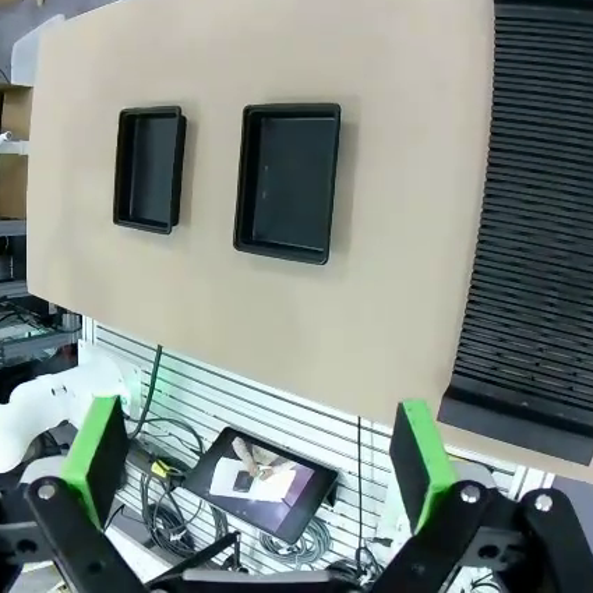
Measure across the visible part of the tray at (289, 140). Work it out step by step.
True span ≈ 18.8 cm
Edge pixels: (280, 257), (292, 105)
Span in pixels = √((292 − 280)² + (257 − 105)²) = 152 px
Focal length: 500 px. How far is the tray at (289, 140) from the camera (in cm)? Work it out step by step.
Depth = focal length × true span ÷ span in pixels = 500 × 18.8 ÷ 152 = 61.8 cm
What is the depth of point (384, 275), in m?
0.567
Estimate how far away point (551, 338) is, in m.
0.436
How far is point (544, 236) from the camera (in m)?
0.433
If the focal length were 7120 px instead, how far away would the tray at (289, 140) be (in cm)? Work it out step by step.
Depth = focal length × true span ÷ span in pixels = 7120 × 18.8 ÷ 152 = 880.6 cm
